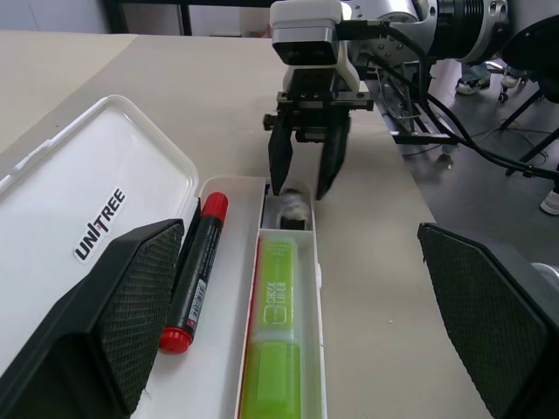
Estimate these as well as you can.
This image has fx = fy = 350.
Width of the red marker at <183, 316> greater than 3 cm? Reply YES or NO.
NO

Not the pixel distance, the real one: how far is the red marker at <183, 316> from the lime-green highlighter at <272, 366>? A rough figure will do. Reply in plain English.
The direct distance between the red marker at <183, 316> and the lime-green highlighter at <272, 366> works out to 5 cm.

